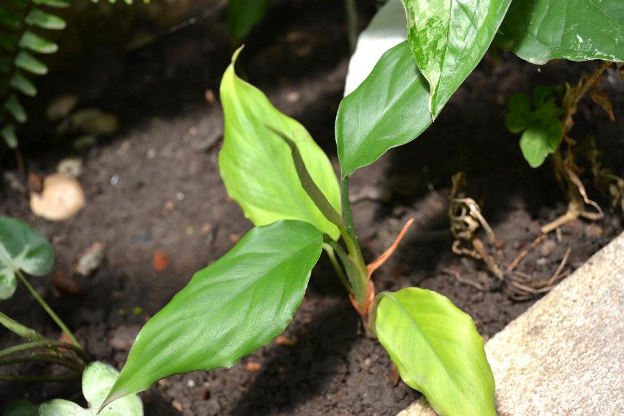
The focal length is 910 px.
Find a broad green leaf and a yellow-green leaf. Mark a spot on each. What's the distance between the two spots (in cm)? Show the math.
Broad green leaf: at (225, 307), depth ≈ 55.4 cm
Yellow-green leaf: at (270, 160), depth ≈ 64.0 cm
Difference across the image ≈ 9.7 cm
Depth difference = 64.0 - 55.4 = 8.6 cm
Distance = sqrt(difference across the image^2 + depth difference^2) = sqrt(9.7^2 + 8.6^2) = 13.0 cm
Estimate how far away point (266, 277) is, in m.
0.565
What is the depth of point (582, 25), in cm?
57.3
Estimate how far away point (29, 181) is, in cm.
81.9
